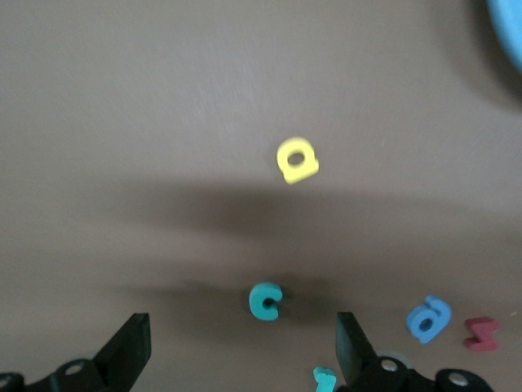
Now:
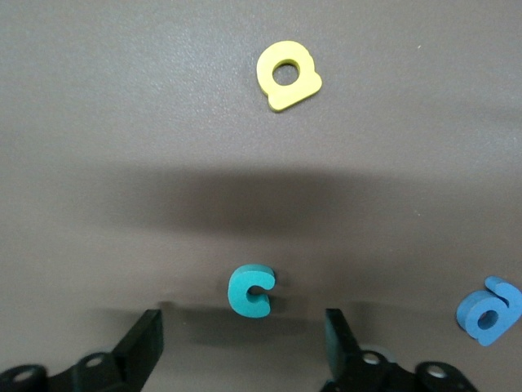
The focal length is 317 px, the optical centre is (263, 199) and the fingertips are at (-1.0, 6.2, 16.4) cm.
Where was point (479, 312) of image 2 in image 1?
[420, 319]
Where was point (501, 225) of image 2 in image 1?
[436, 260]
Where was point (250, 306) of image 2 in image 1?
[264, 311]
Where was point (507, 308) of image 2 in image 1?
[439, 317]
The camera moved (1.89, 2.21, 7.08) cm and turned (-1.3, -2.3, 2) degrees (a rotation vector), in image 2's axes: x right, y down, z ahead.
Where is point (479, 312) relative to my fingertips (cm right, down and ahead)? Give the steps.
Same point in image 1: (420, 319)
Lens distortion: small
Without the rotation = (420, 319) rotated by (1.3, 2.3, -2) degrees = (439, 307)
Disparity in x = 439 - 479 = -40 px
Pixels from centre = 439 - 263 = 176 px
Depth = (focal length * move right - pixels from centre * move ahead) / disparity = (317 * 1.89 - 176 * 7.08) / (-40) = (599.13 - 1246.08) / (-40) = -646.95 / (-40) = 16.2 cm
Right of the camera = (x - centre x) * depth / focal length = (479 - 263) * 16.2 / 317 = 11.0 cm
Down from the camera = (y - centre y) * depth / focal length = (312 - 199) * 16.2 / 317 = 5.8 cm
From the fingertips = (right, down, depth) - fingertips = (11.0, 5.8, 16.2) - (-1.0, 6.2, 16.4) = (12.0, -0.4, -0.2) cm
Between the fingers? no
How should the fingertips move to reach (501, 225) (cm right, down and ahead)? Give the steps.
Same point in image 1: (436, 260)
Lens distortion: small
Without the rotation = (436, 260) rotated by (1.3, 2.3, -2) degrees = (454, 247)
Disparity in x = 454 - 501 = -47 px
Pixels from centre = 454 - 263 = 191 px
Depth = (focal length * move right - pixels from centre * move ahead) / disparity = (317 * 1.89 - 191 * 7.08) / (-47) = (599.13 - 1352.28) / (-47) = -753.15 / (-47) = 16.0 cm
Right of the camera = (x - centre x) * depth / focal length = (501 - 263) * 16.0 / 317 = 12.0 cm
Down from the camera = (y - centre y) * depth / focal length = (225 - 199) * 16.0 / 317 = 1.3 cm
From the fingertips = (right, down, depth) - fingertips = (12.0, 1.3, 16.0) - (-1.0, 6.2, 16.4) = (13.0, -4.9, -0.4) cm
Between the fingers? no
